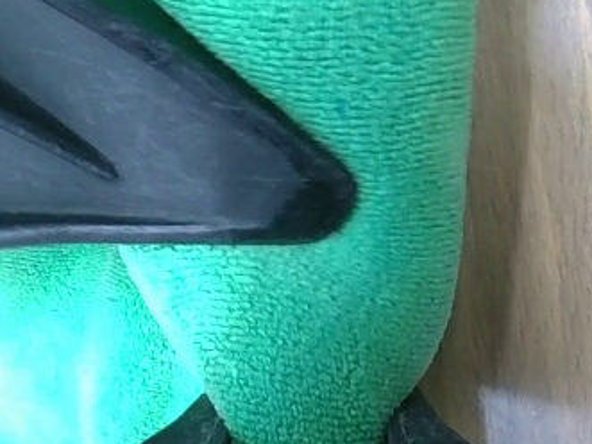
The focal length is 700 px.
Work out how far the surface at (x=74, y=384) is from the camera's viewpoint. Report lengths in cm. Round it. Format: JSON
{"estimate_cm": 18}

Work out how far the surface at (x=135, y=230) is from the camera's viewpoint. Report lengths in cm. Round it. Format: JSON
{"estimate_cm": 11}

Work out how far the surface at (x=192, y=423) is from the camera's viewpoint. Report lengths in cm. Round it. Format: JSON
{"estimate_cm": 11}

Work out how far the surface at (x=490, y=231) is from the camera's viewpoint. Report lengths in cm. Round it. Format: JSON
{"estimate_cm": 14}

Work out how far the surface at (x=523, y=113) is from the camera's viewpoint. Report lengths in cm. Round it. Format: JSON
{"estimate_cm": 13}

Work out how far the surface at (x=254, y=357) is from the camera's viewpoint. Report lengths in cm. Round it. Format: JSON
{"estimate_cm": 11}

